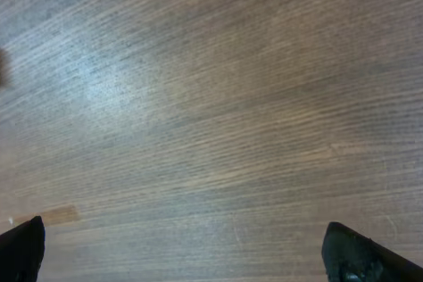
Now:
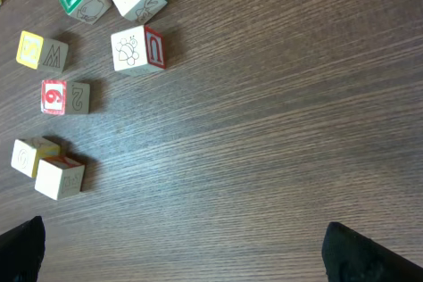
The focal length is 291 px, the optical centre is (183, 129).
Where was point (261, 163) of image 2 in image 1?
[187, 11]
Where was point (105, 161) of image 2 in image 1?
[7, 47]
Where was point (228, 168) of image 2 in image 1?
[148, 26]
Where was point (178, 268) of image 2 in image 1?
[114, 153]
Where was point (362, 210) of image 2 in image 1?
[304, 48]
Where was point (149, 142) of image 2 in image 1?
[51, 10]
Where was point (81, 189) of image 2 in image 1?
out of view
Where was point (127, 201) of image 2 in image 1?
[43, 90]
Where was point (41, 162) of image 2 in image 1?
out of view
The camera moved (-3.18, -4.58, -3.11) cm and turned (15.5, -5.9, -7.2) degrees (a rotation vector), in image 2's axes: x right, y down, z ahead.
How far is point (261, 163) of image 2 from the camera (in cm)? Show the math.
In image 1: (187, 11)
Lens distortion: small
Corrected for the turn = (187, 11) rotated by (-15.5, 5.9, 7.2) degrees = (225, 98)
Disparity in y = 98 - 163 = -65 px
Pixels from centre = 98 - 129 = -31 px
Depth = (focal length * move down - pixels from centre * move ahead) / disparity = (291 * (-4.58) - (-31) * (-3.11)) / (-65) = (-1332.78 - 96.41) / (-65) = -1429.19 / (-65) = 22.0 cm
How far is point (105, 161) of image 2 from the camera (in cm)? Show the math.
In image 1: (7, 47)
Lens distortion: small
Corrected for the turn = (7, 47) rotated by (-15.5, 5.9, 7.2) degrees = (58, 112)
Disparity in y = 112 - 161 = -49 px
Pixels from centre = 112 - 129 = -17 px
Depth = (focal length * move down - pixels from centre * move ahead) / disparity = (291 * (-4.58) - (-17) * (-3.11)) / (-49) = (-1332.78 - 52.87) / (-49) = -1385.65 / (-49) = 28.3 cm
